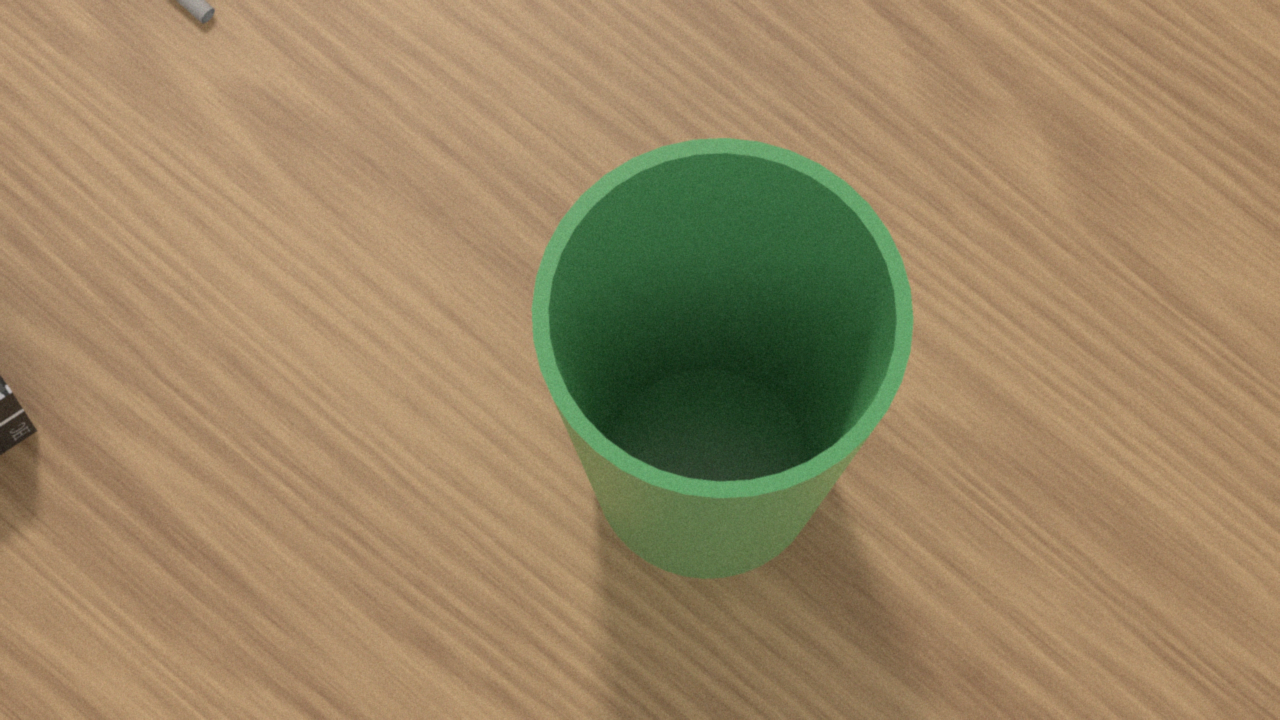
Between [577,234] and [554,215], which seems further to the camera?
[554,215]

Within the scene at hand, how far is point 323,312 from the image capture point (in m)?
0.61

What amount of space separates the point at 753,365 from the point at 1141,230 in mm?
92

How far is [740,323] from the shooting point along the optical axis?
581 mm

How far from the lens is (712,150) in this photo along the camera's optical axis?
20.41 inches

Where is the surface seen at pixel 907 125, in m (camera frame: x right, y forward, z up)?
(0.059, 0.626, 0.051)

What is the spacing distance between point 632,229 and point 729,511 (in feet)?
0.19

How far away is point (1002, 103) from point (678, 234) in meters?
0.11

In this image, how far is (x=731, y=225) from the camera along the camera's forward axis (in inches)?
21.40

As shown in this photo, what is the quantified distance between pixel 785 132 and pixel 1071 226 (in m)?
0.07

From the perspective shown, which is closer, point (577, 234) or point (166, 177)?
point (577, 234)

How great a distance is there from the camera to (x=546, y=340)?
50.7 centimetres

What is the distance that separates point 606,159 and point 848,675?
0.409 feet

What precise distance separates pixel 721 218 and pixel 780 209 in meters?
0.01

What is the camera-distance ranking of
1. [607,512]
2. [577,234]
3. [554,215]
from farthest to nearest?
[554,215], [607,512], [577,234]

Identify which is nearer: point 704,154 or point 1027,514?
point 704,154

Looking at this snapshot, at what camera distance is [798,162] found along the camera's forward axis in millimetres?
518

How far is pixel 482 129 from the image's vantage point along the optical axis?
625mm

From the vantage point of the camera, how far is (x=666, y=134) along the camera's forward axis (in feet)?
2.05

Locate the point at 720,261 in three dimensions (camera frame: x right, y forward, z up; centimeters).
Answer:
(1.6, 55.8, 1.9)

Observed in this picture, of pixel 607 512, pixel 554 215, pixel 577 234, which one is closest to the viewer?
pixel 577 234

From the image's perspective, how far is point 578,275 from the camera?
0.53 metres

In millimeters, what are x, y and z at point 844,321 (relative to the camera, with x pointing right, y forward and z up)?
(39, 546, 7)
